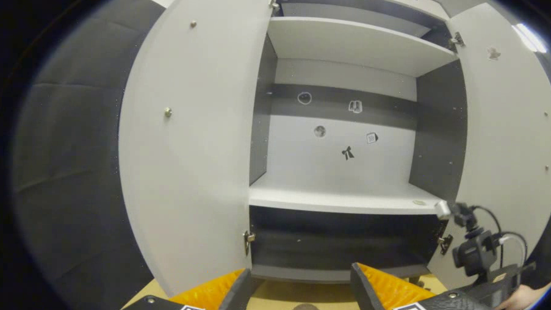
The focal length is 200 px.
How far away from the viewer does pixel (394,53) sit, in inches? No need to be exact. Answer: 16
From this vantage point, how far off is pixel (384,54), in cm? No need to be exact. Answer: 44
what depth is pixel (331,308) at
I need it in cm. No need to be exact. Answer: 33
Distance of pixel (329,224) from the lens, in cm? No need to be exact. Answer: 56
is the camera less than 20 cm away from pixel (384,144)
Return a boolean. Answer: false
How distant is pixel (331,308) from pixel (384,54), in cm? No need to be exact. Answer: 81
